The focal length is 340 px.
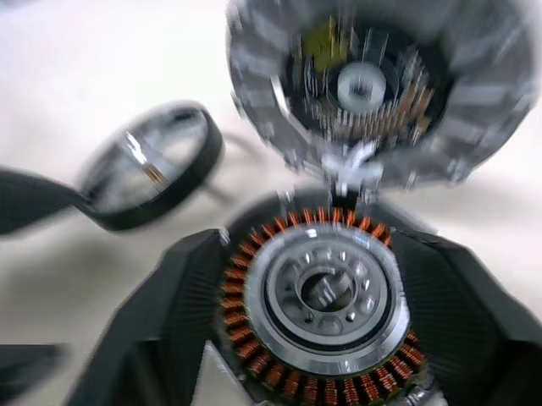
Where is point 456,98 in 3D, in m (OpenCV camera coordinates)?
(0.055, -0.031, 0.097)

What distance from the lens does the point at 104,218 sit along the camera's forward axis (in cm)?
15.4

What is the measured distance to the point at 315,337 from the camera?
4.35 inches

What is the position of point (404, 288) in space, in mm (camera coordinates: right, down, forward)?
(40, 24, 97)

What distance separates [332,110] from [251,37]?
0.038 m

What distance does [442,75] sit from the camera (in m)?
0.095

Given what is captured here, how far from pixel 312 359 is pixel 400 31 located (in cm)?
10.1

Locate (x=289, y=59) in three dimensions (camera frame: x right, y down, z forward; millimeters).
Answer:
(7, -48, 111)

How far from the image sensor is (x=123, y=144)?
0.186 metres

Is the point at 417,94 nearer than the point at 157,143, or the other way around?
the point at 417,94

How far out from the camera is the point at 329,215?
14.7 cm

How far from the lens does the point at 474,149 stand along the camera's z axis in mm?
106

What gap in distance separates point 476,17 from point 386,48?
24 mm

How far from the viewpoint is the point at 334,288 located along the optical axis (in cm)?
12.2

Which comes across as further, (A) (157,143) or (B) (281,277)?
(A) (157,143)

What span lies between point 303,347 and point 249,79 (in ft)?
0.310

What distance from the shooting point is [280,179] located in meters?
0.192

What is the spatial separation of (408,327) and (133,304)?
8.8cm

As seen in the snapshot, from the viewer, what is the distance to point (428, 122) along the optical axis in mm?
108

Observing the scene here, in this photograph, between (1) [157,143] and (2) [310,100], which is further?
(1) [157,143]
